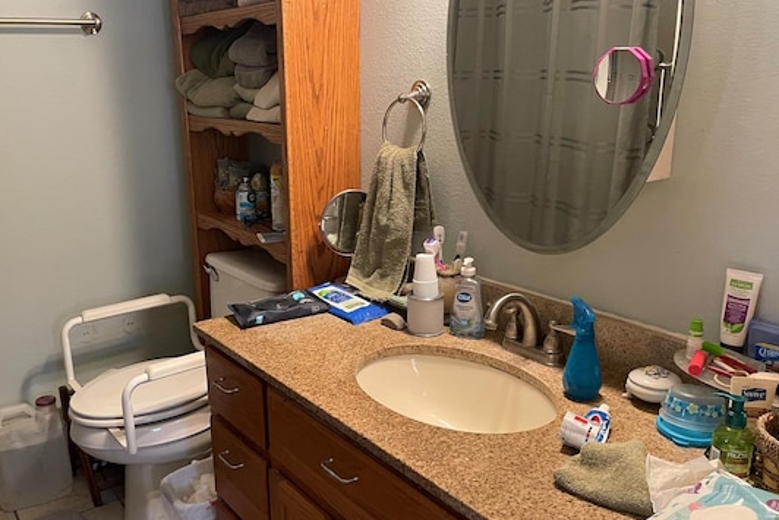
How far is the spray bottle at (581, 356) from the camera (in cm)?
121.9
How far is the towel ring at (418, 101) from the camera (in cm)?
165.4
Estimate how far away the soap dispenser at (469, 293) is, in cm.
150.5
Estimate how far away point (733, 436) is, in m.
0.952
